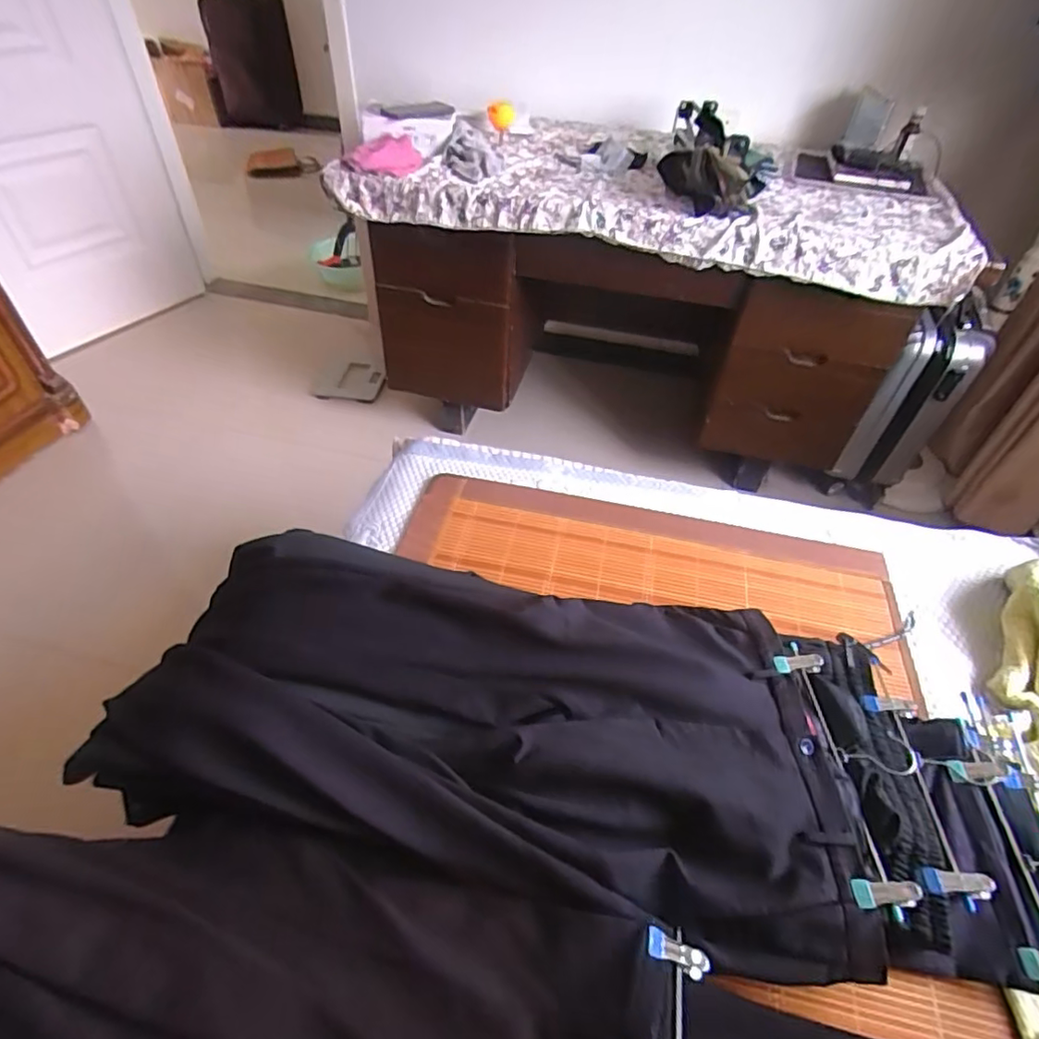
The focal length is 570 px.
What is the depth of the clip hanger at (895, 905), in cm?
61.6
